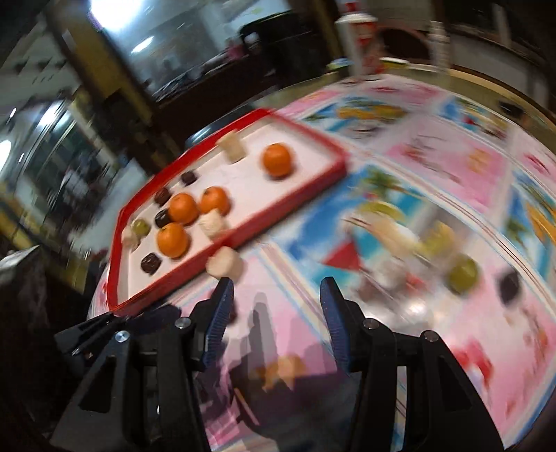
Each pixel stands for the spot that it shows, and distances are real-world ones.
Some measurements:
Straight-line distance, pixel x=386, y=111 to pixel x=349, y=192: 176 mm.
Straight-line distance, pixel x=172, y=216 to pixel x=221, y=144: 113 mm.
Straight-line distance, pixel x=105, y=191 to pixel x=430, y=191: 4833 mm.
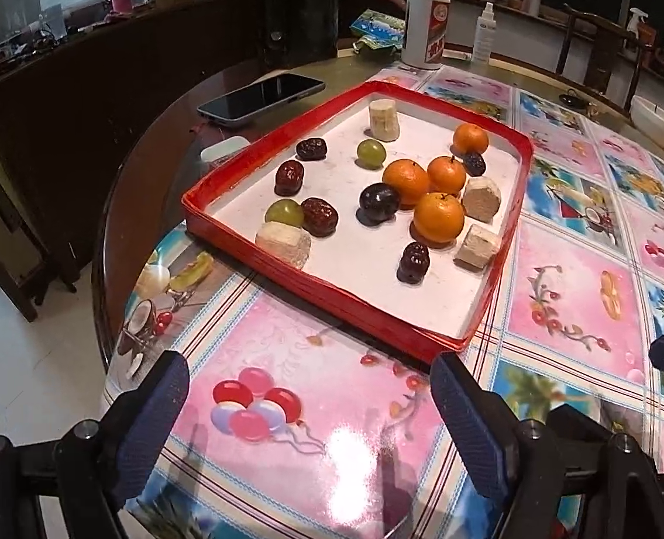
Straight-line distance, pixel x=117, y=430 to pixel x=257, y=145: 249 mm.
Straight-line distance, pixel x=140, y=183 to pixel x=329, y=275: 260 mm.
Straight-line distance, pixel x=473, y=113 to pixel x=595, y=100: 735 mm.
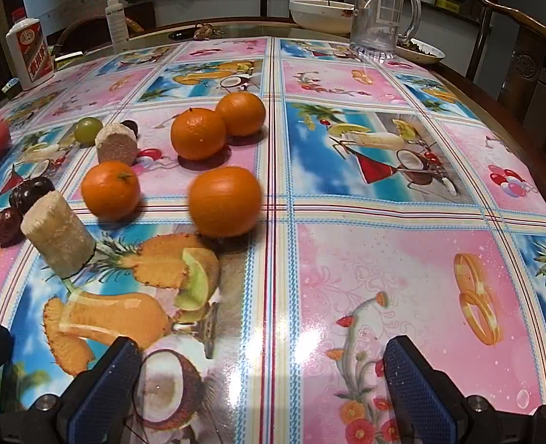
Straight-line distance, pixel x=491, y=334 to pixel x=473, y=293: 24 mm.
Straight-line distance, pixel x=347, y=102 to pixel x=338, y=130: 65 mm.
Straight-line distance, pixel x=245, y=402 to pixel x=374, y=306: 68 mm.
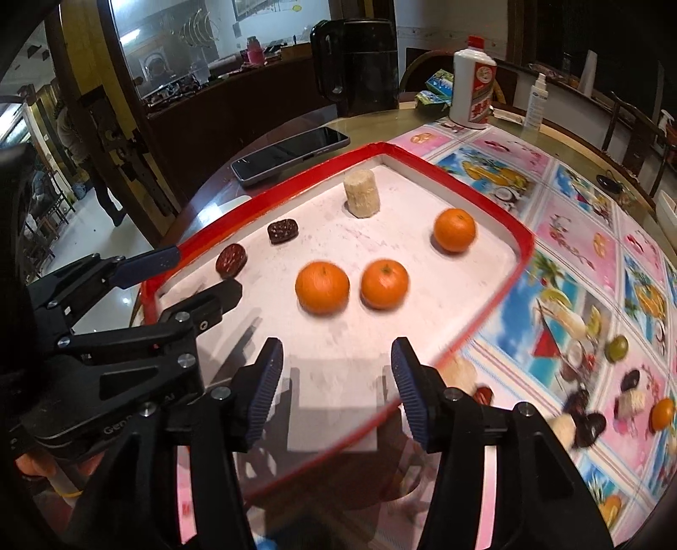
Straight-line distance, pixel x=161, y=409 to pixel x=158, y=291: 179 mm.
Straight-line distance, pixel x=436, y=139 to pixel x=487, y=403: 364 mm.
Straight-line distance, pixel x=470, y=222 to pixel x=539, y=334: 108 mm.
